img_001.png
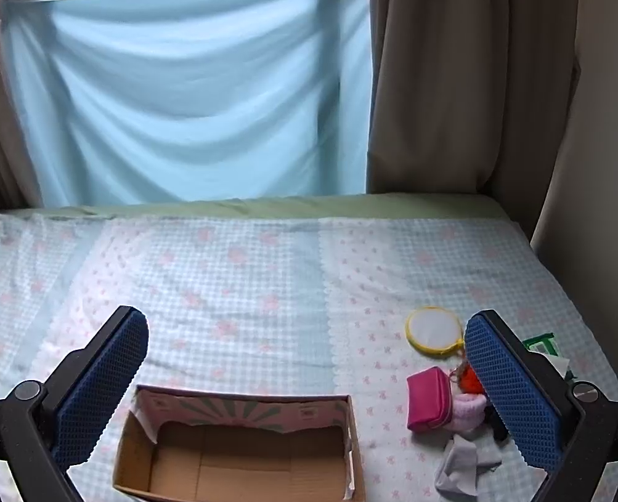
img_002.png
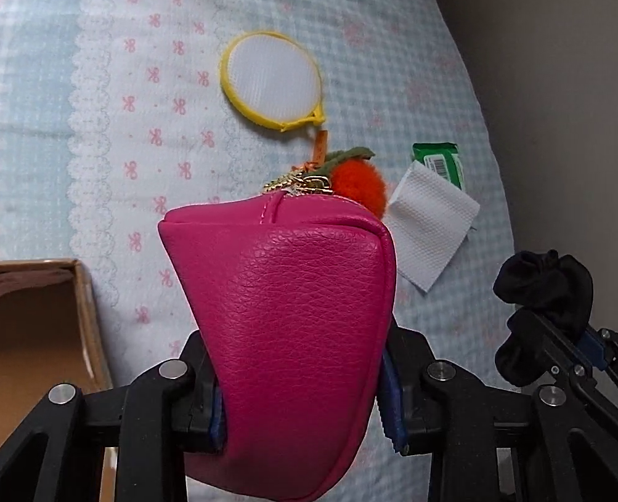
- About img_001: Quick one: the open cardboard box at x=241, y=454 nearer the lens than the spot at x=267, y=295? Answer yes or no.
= Yes.
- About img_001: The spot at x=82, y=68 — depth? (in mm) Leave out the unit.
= 956
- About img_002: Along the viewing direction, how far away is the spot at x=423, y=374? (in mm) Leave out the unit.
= 80
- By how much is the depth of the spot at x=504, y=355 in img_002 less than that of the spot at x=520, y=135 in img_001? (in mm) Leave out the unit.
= 714
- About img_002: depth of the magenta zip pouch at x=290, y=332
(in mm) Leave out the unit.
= 81
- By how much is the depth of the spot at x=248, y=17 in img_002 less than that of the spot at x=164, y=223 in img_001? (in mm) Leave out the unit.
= 606
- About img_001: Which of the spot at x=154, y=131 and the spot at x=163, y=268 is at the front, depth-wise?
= spot at x=163, y=268
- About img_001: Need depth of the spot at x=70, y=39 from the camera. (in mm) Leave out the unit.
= 891
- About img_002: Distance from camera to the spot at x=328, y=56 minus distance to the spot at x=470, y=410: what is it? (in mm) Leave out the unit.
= 321
